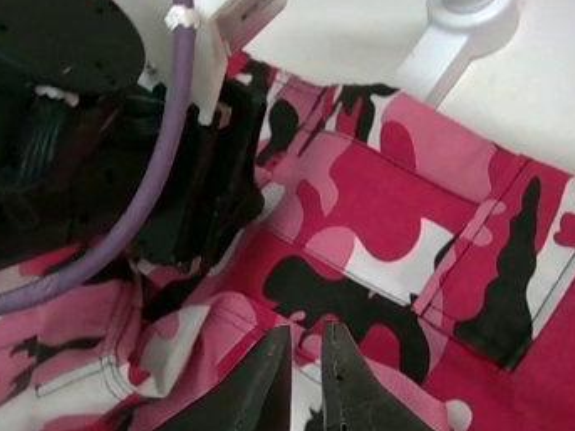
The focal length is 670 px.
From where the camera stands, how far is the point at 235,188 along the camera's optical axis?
33.1cm

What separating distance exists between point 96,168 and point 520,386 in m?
0.213

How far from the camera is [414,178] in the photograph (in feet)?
1.213

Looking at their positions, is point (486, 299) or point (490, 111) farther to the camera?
point (490, 111)

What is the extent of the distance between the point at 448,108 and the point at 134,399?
0.253 meters

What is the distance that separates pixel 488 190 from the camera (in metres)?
0.359

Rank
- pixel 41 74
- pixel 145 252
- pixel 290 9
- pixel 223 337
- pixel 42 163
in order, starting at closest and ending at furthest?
pixel 41 74
pixel 42 163
pixel 145 252
pixel 223 337
pixel 290 9

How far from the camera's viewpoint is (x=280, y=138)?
1.499 feet

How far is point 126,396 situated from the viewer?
1.071 feet

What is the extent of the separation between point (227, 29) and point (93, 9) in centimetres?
7.0

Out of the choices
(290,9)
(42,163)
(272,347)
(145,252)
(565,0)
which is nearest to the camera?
(272,347)

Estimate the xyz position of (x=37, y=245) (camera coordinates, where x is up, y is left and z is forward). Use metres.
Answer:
(-0.012, 0.095, 0.259)

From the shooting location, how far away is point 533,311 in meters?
0.315

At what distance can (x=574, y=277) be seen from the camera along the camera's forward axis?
31.5 centimetres

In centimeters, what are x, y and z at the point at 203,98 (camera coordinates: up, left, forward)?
(4.8, 3.4, 28.1)

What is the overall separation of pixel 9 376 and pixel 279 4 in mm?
307

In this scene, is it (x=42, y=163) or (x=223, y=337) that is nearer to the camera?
(x=42, y=163)

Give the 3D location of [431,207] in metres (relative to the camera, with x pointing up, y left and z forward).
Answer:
(0.004, -0.080, 0.364)

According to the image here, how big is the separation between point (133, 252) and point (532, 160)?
0.711 feet

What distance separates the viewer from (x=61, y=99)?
0.196 metres

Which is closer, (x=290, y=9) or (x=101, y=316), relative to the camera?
(x=101, y=316)

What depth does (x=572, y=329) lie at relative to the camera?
304mm

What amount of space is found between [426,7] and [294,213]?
19.7 cm
